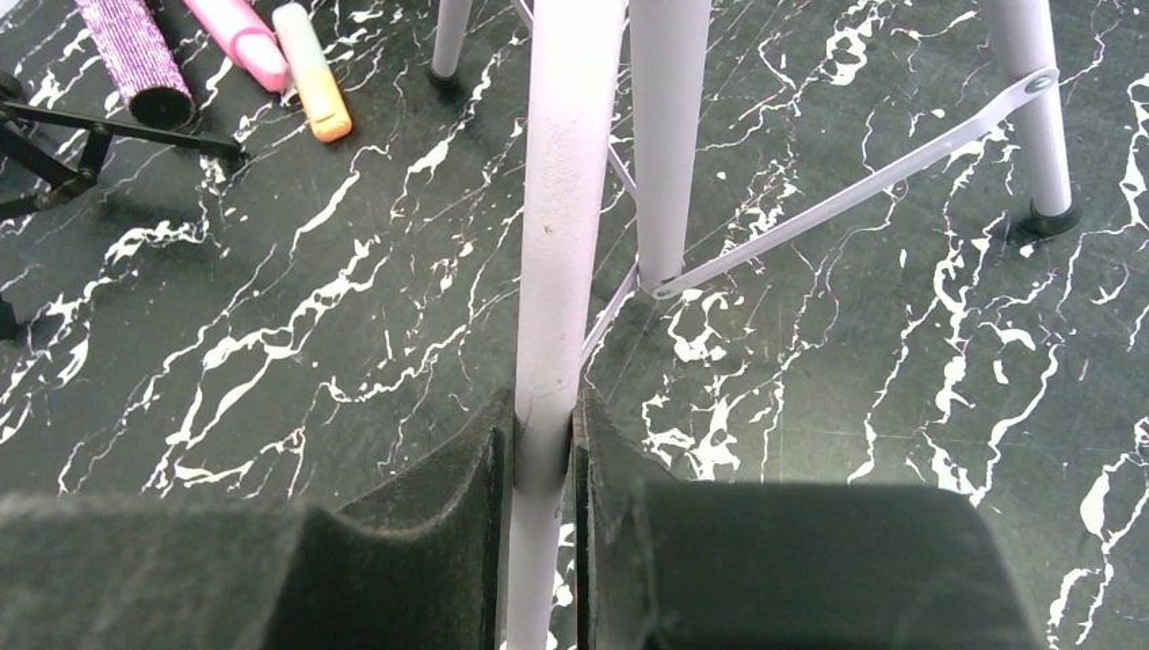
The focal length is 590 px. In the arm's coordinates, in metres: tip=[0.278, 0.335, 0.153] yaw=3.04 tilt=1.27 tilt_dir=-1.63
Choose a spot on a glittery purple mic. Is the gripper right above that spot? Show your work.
Glittery purple mic: at (125, 33)
Going straight down, the gripper lands at: (544, 400)
Gap right in the picture ≈ -0.290 m
Gap up in the picture ≈ 0.278 m
Picture right, in the arm's axes = (cos(yaw), sin(yaw)) = (cos(3.04), sin(3.04)) = (-0.995, 0.101)
Picture up, in the arm's axes = (-sin(yaw), cos(yaw)) = (-0.101, -0.995)
Move = gap right × picture right + gap up × picture up = -0.290 × (-0.995, 0.101) + 0.278 × (-0.101, -0.995) = (0.260, -0.306) m
New position = tip + move = (0.278, 0.335) + (0.260, -0.306) = (0.538, 0.029) m
Distance to move = √(0.260² + (-0.306)²) = 0.402 m
Lined up (within 0.02 m)? 0.402 ≥ 0.02, so no
